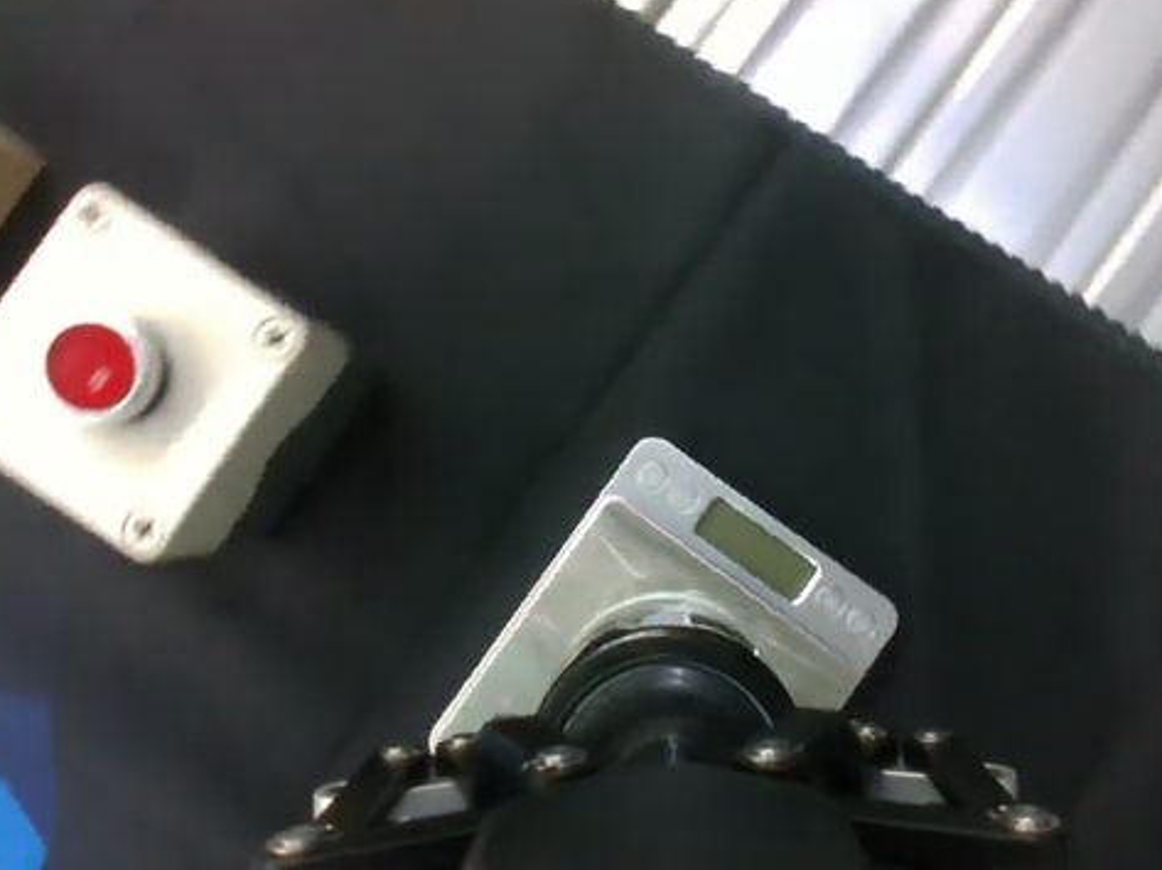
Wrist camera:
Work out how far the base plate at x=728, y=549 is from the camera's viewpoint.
~37.1 cm
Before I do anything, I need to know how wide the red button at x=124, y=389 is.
~2.3 cm
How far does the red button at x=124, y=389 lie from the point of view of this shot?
~28.7 cm
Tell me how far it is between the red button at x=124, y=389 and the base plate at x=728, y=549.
~18.7 cm
